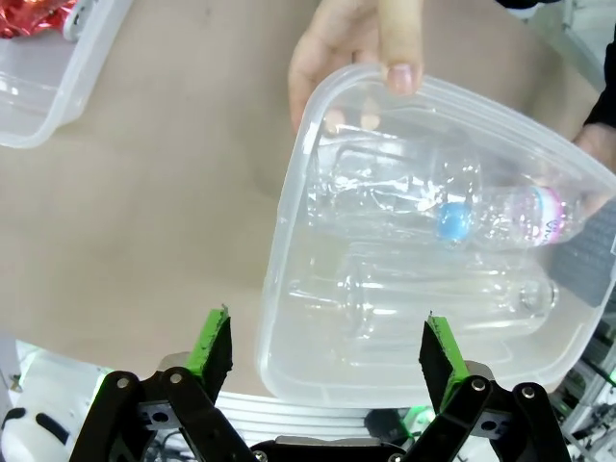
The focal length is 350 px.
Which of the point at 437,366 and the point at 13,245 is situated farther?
the point at 13,245

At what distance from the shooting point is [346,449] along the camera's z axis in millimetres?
75

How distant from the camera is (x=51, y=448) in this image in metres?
0.312

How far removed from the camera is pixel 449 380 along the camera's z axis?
0.333 feet

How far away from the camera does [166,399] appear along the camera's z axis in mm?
89

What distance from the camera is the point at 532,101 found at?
38.6cm

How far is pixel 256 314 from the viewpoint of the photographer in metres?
0.392

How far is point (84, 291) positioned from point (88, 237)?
6.7 centimetres

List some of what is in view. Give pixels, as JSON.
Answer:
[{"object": "tub", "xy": [286, 240]}, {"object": "pink-labelled bottle", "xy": [528, 217]}]

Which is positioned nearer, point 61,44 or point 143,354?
point 61,44

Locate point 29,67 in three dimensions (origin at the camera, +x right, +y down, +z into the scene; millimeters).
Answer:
(-300, -181, 255)

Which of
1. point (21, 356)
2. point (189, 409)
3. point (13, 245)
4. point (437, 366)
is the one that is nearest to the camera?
point (189, 409)

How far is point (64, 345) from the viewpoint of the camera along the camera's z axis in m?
0.354

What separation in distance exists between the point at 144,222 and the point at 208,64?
17.3 centimetres

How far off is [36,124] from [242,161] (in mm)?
236

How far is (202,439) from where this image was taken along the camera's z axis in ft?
0.239

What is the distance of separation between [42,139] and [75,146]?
10.2 cm

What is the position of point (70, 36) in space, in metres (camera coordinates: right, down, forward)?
(-0.243, -0.205, 0.255)
